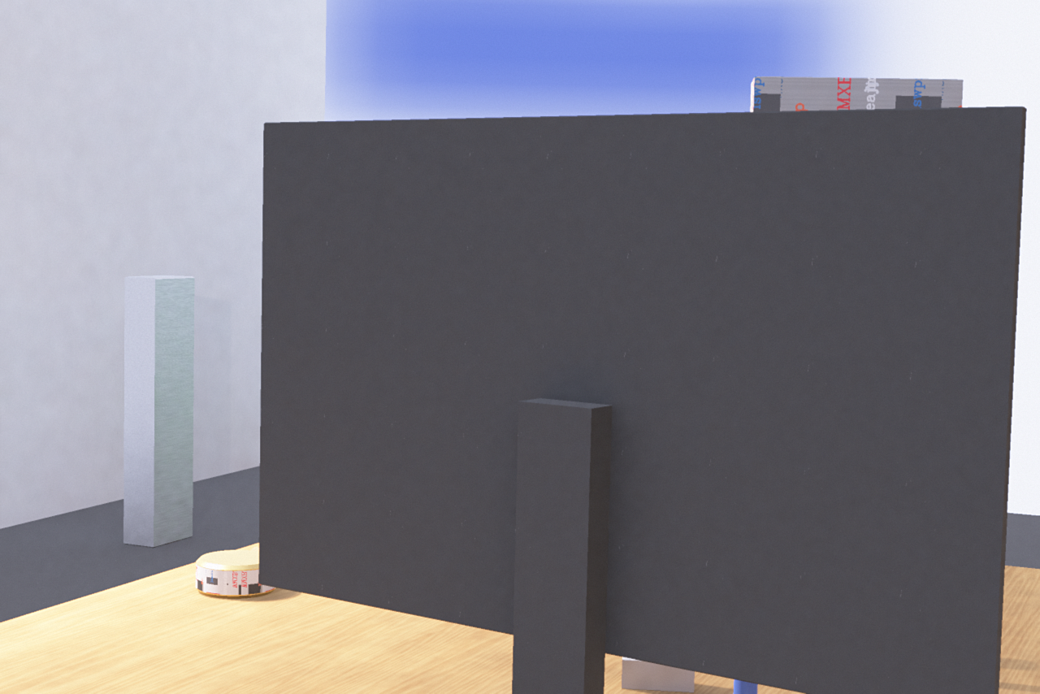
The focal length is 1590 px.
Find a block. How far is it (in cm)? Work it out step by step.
Location: (655, 677)
Edges: (621, 673), (694, 677)
Apparent size = √((694 - 621)² + (677 - 673)²) = 73 px
Real size ≈ 6.2 cm
Depth = focal length × real size / apparent size = 1590 × 6.2 / 73 = 135.0 cm
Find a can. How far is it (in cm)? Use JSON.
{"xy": [230, 574], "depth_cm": 163.5}
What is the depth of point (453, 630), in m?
1.536
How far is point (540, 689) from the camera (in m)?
1.021
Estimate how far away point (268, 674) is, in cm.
137.4
